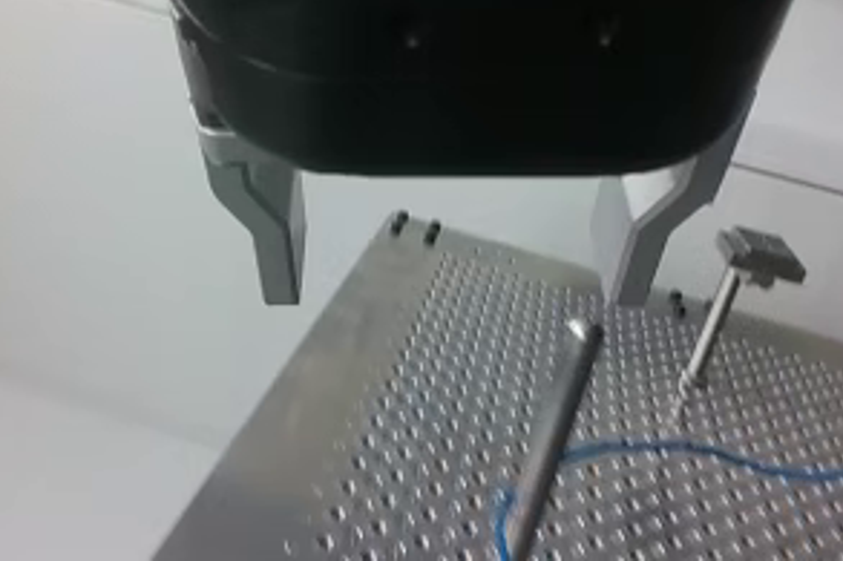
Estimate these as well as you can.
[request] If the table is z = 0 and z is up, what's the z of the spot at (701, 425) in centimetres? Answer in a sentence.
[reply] It's 0.0 centimeters up.
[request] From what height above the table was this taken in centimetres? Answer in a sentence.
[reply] It's 27.7 centimeters up.
